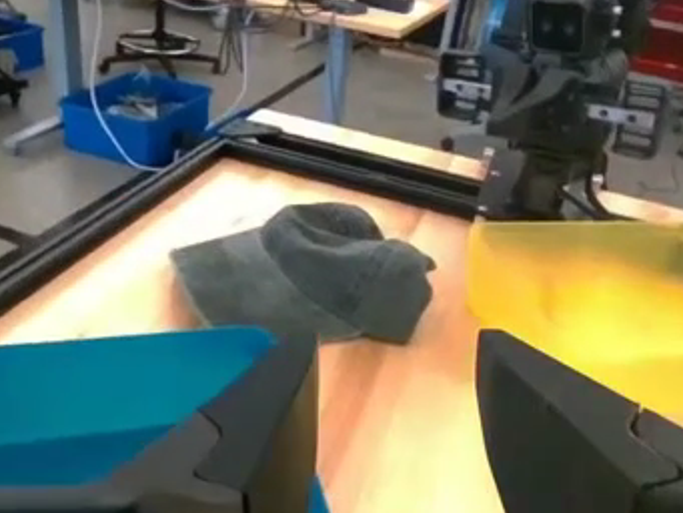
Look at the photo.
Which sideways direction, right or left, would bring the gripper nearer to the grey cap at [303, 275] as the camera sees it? Left
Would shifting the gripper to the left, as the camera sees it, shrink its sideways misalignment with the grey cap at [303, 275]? Yes
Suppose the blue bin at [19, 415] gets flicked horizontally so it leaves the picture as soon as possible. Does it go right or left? Left
